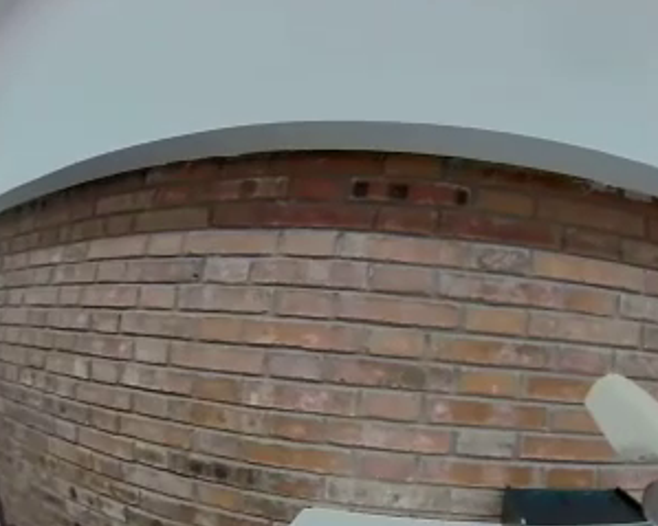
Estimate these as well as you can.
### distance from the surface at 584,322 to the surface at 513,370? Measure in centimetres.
17.1

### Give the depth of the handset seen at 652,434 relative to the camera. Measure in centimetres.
10.2

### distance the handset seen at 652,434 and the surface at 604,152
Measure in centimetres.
50.8

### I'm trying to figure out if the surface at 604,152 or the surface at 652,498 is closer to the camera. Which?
surface at 652,498

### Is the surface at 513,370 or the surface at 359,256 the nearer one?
surface at 513,370

